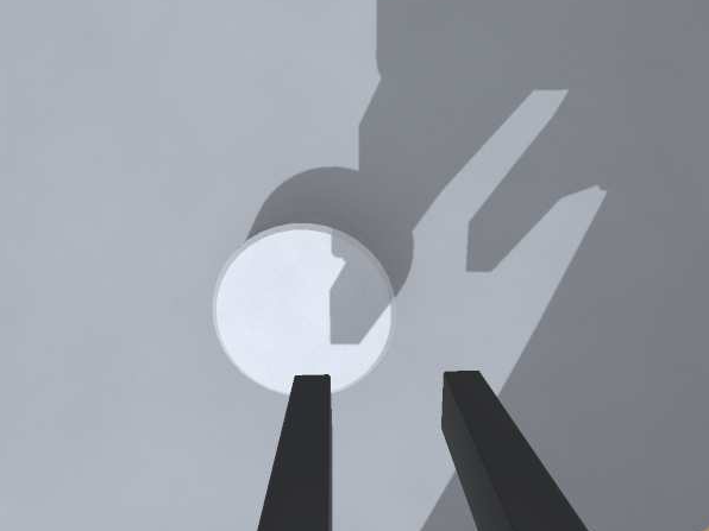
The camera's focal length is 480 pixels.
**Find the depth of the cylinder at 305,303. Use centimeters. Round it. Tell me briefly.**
Seen from the camera, the cylinder at 305,303 lies at a depth of 12 cm.

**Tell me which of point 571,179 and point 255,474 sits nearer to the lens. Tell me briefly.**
Between point 571,179 and point 255,474, the lens is nearest to point 571,179.

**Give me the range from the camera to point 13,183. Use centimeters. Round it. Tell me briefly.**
Relative to the camera, point 13,183 sits at a depth of 14 cm.

